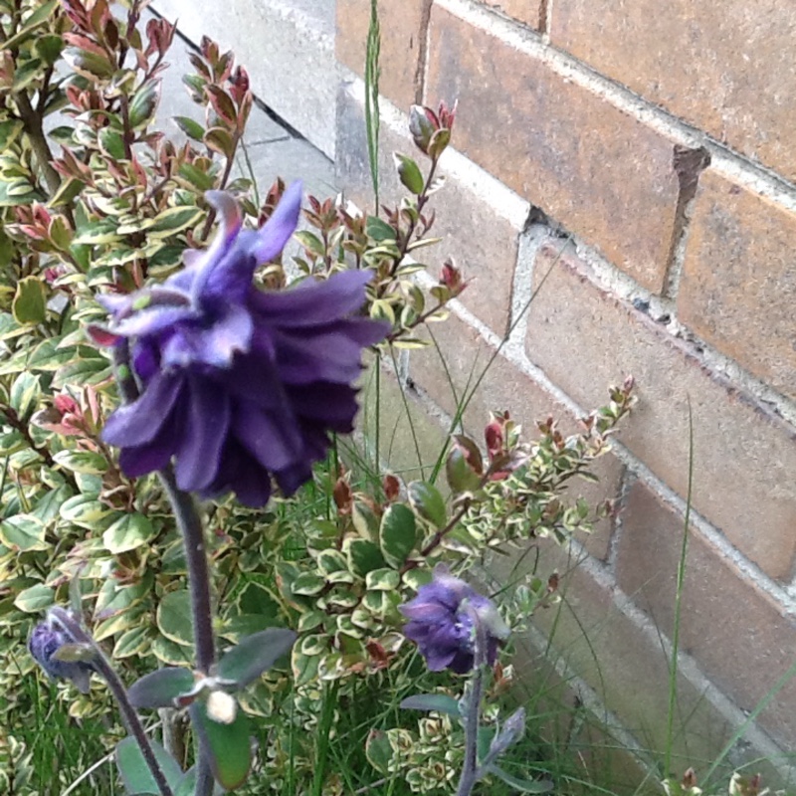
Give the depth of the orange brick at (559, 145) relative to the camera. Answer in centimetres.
Its depth is about 81.3 cm.
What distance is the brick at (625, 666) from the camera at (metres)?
It's 0.907 m away.
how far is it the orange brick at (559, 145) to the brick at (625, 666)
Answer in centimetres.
roughly 30.4 cm
